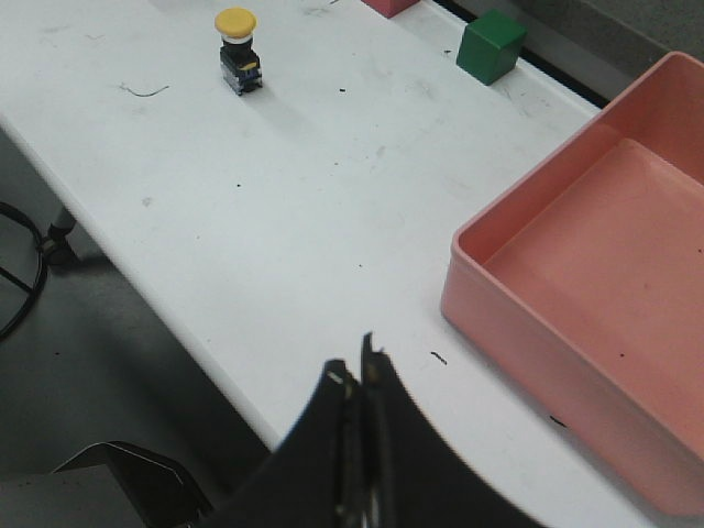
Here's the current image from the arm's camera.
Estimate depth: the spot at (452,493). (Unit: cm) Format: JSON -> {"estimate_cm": 6.6}
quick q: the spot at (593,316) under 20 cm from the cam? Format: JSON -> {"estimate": false}
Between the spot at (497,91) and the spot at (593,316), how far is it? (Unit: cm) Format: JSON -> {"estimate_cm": 26.9}
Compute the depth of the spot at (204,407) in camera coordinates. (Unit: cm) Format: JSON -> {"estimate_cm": 116.2}
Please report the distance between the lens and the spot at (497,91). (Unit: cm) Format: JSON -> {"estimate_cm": 59.0}
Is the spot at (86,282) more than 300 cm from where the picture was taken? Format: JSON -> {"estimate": false}
